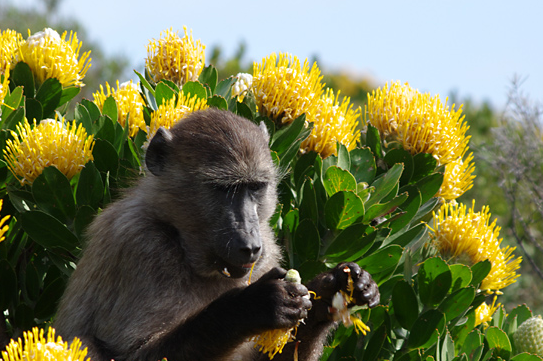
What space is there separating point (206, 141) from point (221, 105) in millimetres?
1082

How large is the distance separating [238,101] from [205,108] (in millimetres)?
738

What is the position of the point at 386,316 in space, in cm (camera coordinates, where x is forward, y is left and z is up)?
(734, -54, -63)

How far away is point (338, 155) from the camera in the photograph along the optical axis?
7.42 meters

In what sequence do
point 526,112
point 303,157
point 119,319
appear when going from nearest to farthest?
point 119,319 < point 303,157 < point 526,112

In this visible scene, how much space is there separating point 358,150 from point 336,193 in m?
0.84

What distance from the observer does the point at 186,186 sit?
24.7 feet

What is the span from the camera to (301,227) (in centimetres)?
736

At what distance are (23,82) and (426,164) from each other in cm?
217

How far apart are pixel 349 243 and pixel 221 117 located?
3.17 feet

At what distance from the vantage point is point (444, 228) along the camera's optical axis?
25.8ft

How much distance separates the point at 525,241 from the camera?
1782 centimetres

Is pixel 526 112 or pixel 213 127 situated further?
pixel 526 112

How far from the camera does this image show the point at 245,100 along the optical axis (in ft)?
28.6

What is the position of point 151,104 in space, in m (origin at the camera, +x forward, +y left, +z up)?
(8.72, 0.67, 0.42)

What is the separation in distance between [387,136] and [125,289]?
1.96m

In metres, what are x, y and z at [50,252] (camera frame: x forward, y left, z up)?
(8.05, 1.14, -0.37)

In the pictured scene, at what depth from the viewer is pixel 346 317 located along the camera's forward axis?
6.23m

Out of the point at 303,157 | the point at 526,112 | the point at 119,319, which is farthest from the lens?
the point at 526,112

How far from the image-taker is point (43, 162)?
7123 millimetres

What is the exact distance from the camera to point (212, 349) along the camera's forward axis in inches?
250

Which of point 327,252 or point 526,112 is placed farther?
point 526,112
